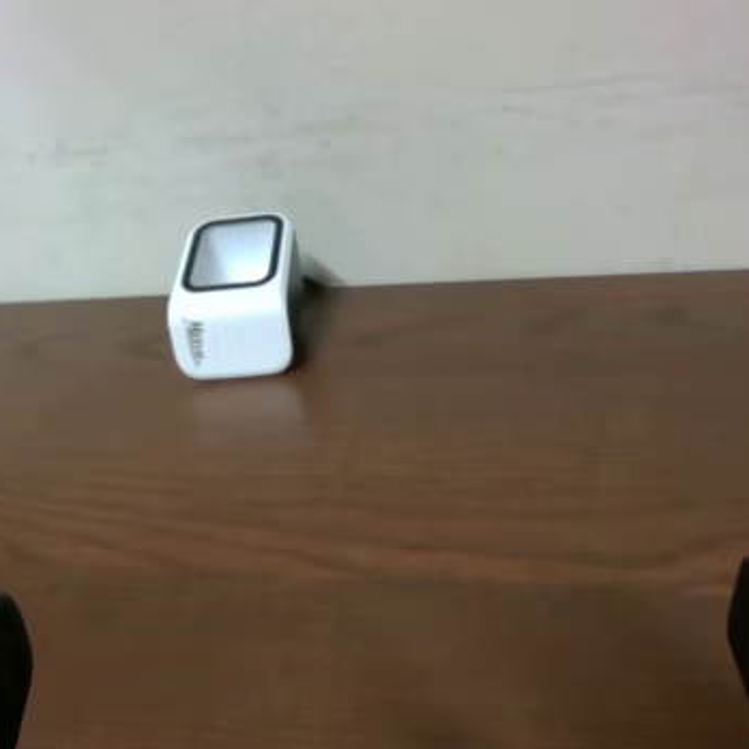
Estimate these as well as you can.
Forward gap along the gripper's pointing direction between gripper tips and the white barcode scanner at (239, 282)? 16.3 in.
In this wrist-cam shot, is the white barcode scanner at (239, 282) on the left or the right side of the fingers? Left.
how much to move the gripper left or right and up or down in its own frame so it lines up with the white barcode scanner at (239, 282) 3.5 in to the left and 2.8 in down.
